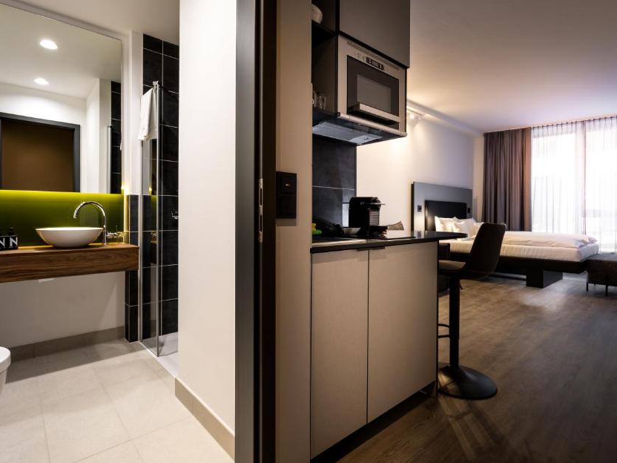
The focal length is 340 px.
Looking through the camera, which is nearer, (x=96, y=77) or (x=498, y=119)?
(x=96, y=77)

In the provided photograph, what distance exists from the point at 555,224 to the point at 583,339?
477cm

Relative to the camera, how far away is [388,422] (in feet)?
5.76

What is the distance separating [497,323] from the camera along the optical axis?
352 cm

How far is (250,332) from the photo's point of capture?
1.15 m

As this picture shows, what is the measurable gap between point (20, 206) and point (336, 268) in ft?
8.05

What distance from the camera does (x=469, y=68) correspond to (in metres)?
4.26

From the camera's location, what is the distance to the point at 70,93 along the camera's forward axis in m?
2.57

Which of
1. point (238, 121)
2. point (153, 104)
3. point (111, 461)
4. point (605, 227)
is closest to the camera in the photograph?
point (238, 121)

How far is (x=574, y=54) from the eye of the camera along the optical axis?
3963 mm

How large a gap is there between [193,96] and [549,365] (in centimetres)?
291

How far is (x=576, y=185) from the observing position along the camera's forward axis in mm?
6829

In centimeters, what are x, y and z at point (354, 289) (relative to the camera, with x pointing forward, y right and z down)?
(148, 19, 25)

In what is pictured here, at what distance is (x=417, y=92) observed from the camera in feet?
16.6

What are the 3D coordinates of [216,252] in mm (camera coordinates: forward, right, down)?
(1547, -429, 97)

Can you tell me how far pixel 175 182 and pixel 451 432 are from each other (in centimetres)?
253

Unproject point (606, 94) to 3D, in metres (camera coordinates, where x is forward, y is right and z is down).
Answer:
(5.30, 4.29, -1.98)

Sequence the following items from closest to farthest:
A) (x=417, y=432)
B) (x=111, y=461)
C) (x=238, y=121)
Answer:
(x=238, y=121), (x=111, y=461), (x=417, y=432)

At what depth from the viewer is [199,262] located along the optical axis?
5.51 ft

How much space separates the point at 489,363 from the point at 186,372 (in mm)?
2080

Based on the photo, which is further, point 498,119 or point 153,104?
point 498,119

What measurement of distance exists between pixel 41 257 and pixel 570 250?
241 inches

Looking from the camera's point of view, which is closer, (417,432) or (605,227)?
(417,432)
